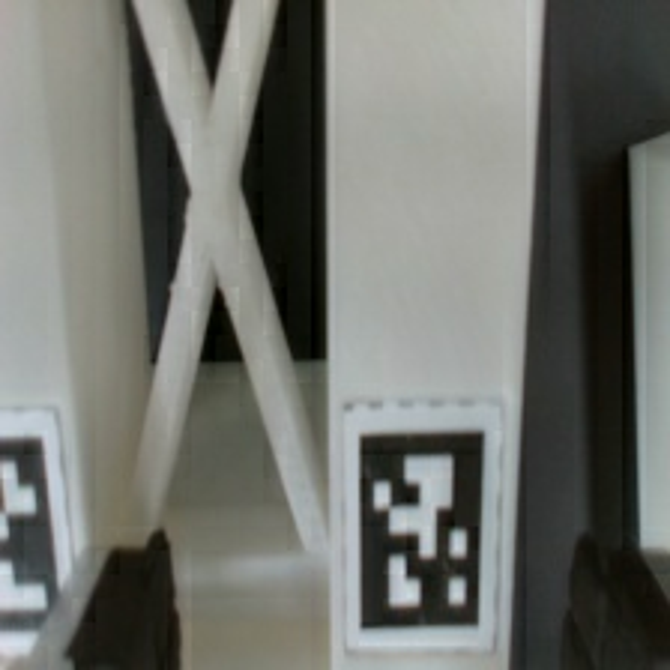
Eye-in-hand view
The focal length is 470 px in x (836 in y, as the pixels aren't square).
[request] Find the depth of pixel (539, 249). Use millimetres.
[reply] Relative to the camera, pixel (539, 249) sits at a depth of 172 millimeters.
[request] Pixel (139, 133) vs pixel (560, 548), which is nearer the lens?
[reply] Checking pixel (139, 133) against pixel (560, 548), the one with less depth is pixel (139, 133).
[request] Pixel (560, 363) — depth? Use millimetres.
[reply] Pixel (560, 363) appears at a camera distance of 179 millimeters.
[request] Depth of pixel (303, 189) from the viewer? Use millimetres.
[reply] The camera sees pixel (303, 189) at a depth of 169 millimeters.
